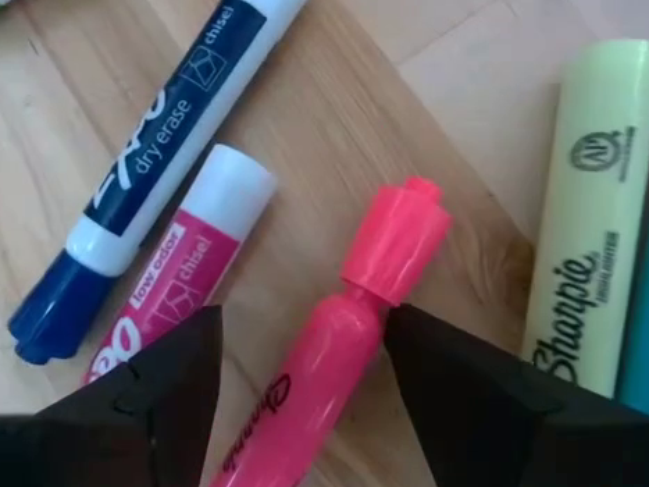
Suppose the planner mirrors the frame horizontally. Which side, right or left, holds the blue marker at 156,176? right
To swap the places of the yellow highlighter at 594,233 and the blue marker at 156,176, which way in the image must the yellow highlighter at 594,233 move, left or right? left
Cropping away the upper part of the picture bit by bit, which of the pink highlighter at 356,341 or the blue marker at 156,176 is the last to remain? the pink highlighter
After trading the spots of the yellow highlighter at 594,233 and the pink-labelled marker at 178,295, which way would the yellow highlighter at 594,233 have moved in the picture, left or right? left
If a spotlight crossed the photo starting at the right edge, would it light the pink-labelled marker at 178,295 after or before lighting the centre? after
